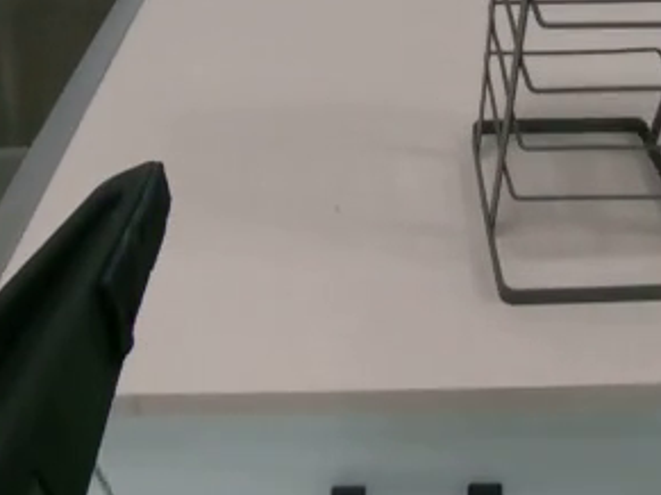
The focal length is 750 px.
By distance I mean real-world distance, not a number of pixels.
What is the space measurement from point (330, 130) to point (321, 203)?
7.3 cm

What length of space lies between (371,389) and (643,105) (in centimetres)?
29.7

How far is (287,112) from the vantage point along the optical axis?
0.507 meters

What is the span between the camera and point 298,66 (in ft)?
1.798

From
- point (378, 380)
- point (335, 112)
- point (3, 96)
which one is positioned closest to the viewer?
point (378, 380)

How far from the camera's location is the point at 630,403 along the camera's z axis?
1.119 feet

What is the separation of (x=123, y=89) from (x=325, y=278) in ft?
0.782

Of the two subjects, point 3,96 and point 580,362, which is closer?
point 580,362

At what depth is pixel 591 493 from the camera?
1.425 ft

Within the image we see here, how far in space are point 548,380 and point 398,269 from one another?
10.0cm

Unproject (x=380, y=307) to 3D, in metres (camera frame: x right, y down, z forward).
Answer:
(0.026, 0.030, 0.379)

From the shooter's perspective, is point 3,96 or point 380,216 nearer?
point 380,216

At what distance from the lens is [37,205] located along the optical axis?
1.478 ft

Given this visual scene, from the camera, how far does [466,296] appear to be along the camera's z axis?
38.0cm

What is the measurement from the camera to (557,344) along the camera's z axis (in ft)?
1.165

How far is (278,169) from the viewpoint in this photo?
0.462 metres

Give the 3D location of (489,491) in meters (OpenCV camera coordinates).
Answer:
(0.092, 0.141, 0.428)

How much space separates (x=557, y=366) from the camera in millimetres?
345

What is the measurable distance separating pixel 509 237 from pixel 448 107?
13.3 cm

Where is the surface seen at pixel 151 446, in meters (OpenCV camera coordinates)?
(-0.091, 0.102, 0.396)

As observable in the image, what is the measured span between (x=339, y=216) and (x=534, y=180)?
119mm

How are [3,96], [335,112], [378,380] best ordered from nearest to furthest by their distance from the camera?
[378,380]
[335,112]
[3,96]

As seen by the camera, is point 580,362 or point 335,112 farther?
point 335,112
